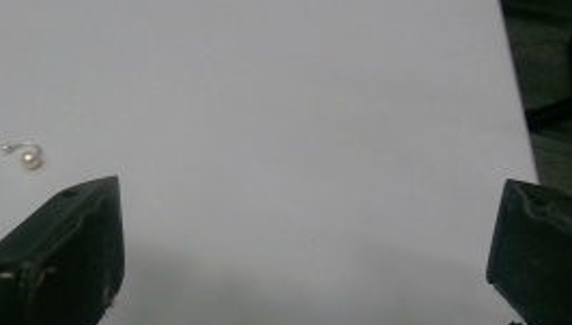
The camera is separated from point (310, 186) by 0.166 metres.
Point (78, 95) appears at a camera distance of 0.185 metres.
Measured from the camera, point (439, 244) is 0.156 metres away.
Of point (377, 74) and point (349, 306), nearest the camera position is point (349, 306).
The distance from the camera to point (56, 168) is 0.156 metres.
The vector from point (78, 95) to point (377, 74) has a length of 0.133 metres.
Point (364, 291) lies at roughly 0.139 metres from the camera.
